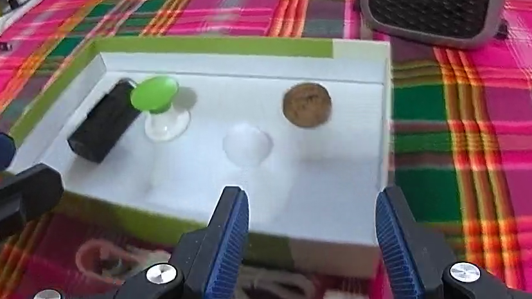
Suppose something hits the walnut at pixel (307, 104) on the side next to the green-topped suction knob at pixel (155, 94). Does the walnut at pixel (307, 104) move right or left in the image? Right
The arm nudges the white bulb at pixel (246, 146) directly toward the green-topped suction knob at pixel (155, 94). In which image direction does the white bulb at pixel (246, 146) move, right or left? Left
